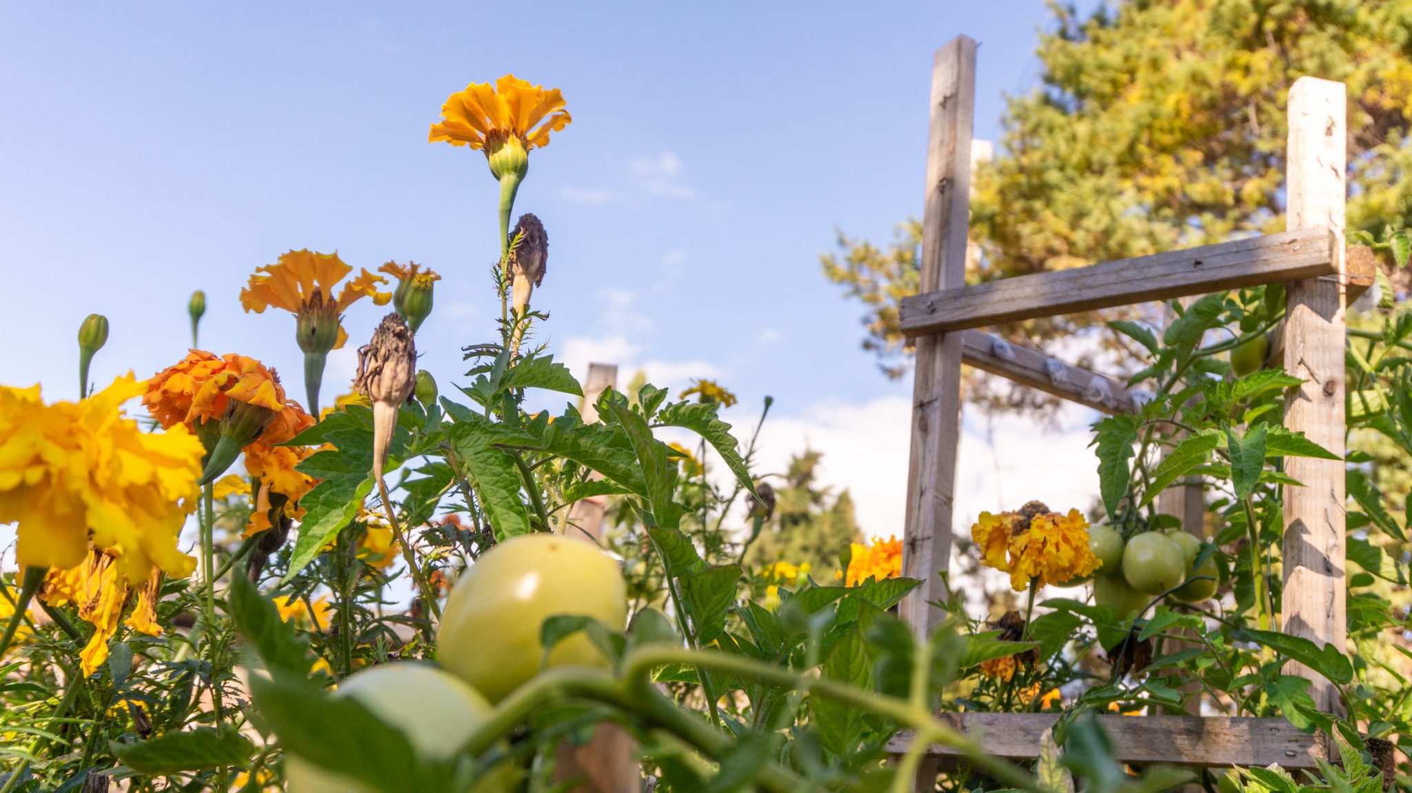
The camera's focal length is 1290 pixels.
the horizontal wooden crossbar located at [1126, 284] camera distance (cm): 119
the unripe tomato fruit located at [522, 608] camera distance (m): 0.41
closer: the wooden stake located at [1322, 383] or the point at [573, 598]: point at [573, 598]
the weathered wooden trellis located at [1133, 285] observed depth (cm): 118
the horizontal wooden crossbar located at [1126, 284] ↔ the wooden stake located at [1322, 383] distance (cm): 19
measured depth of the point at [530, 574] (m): 0.41
